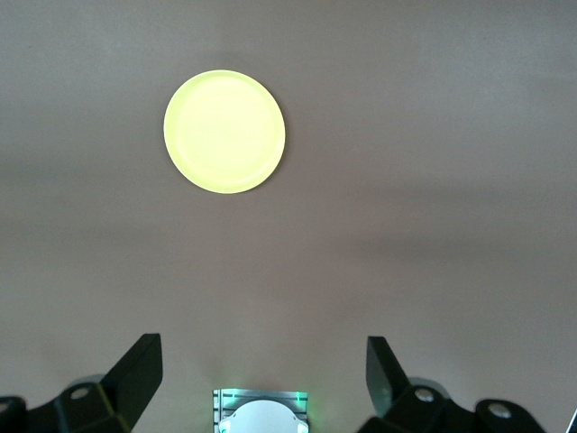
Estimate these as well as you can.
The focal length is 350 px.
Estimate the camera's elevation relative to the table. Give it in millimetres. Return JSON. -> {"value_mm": 565}
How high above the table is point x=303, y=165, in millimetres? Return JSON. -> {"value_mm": 0}
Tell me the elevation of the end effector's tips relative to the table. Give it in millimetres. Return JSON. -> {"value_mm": 428}
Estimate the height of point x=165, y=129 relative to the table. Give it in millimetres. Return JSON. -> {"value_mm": 15}
